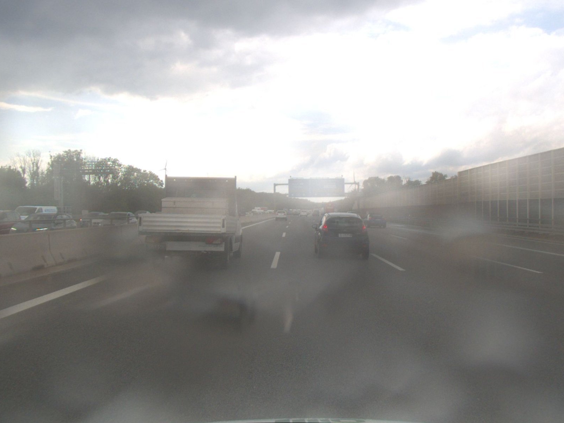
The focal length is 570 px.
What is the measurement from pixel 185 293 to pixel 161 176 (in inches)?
189

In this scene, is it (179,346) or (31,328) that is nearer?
(179,346)

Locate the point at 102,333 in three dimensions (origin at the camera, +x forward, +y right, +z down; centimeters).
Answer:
(698, -219, 142)

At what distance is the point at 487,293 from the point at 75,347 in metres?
7.85

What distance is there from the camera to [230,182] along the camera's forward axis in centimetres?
1458

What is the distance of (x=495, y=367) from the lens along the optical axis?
5723 millimetres

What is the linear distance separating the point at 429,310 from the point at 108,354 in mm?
5129

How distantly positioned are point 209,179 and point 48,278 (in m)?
4.44

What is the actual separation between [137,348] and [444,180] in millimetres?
72491

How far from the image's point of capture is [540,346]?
21.7ft

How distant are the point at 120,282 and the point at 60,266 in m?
3.28

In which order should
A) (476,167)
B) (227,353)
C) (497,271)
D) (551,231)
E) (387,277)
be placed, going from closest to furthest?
(227,353) < (387,277) < (497,271) < (551,231) < (476,167)

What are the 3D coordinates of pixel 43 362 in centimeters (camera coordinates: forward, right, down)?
(568, -236, 143)

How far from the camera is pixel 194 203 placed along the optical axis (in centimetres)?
1383

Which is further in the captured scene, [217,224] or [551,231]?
[551,231]

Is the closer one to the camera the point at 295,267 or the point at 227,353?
the point at 227,353

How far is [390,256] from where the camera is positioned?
66.0 feet

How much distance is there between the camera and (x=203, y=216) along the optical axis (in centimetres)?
1377

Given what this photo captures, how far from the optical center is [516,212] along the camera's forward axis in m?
43.7

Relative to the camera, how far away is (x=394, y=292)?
36.7ft

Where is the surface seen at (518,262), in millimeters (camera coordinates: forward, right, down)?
(18102, 7551, 1568)

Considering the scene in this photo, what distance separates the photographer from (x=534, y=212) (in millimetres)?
40423

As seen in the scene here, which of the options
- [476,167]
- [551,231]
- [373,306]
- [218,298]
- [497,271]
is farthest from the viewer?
[476,167]
